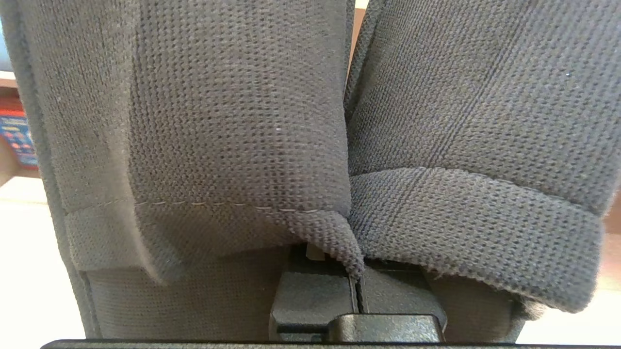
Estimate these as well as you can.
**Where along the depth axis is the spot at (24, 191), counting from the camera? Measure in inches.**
32.2 in

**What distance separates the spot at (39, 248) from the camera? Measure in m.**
0.785 m

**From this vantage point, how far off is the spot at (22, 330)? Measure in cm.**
65.4 cm

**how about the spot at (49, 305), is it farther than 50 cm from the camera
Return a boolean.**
true

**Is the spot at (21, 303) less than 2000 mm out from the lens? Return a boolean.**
true

